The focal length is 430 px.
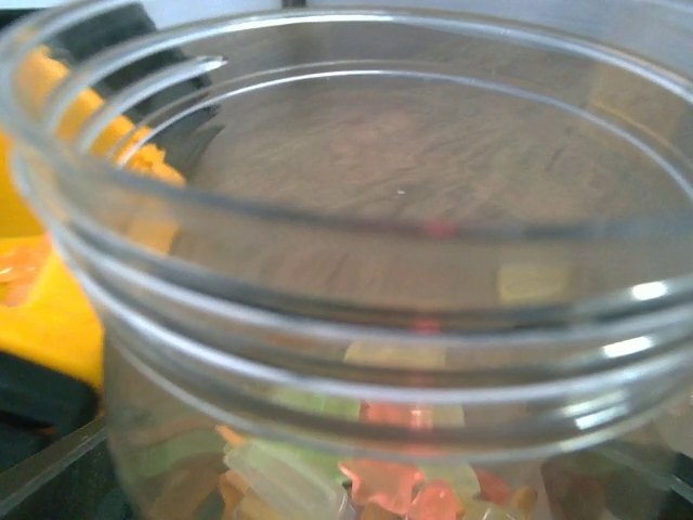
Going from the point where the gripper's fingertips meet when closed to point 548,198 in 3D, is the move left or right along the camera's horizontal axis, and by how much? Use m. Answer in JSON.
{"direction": "right", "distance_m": 0.115}

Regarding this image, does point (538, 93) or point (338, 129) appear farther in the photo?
point (538, 93)

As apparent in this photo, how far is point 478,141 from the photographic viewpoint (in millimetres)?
299

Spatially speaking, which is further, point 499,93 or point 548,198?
point 499,93

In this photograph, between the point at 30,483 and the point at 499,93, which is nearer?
the point at 30,483

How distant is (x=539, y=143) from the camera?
0.297 m

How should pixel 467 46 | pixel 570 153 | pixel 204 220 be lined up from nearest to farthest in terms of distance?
pixel 204 220, pixel 570 153, pixel 467 46

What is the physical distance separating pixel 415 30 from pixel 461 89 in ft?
0.631

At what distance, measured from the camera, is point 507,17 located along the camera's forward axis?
0.493 metres

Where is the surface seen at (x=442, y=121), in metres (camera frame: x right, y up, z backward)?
(0.070, 0.108, -0.324)

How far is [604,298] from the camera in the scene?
8.09 inches

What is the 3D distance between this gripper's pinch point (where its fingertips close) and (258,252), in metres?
0.147

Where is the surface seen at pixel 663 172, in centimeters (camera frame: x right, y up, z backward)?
(20.0, 5.8, -26.9)

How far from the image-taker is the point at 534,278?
0.695 ft

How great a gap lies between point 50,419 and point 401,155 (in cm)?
23.7

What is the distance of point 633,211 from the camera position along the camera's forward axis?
0.782 feet

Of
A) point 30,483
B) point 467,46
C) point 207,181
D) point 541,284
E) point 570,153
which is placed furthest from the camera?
point 467,46

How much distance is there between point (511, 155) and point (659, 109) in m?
0.162

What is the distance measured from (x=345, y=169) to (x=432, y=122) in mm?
95

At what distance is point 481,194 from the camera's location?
24.9 cm

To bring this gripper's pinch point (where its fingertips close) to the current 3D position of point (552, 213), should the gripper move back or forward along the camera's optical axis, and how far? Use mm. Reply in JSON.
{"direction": "forward", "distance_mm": 141}

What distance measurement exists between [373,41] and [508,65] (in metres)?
0.155

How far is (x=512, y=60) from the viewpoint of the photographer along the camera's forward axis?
0.433m

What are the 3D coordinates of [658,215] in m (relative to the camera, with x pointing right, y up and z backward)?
(0.173, 0.027, -0.236)

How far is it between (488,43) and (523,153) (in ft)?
0.850

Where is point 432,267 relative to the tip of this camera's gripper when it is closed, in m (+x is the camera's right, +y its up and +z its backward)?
(0.041, 0.033, -0.123)

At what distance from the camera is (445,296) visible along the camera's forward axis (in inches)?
8.26
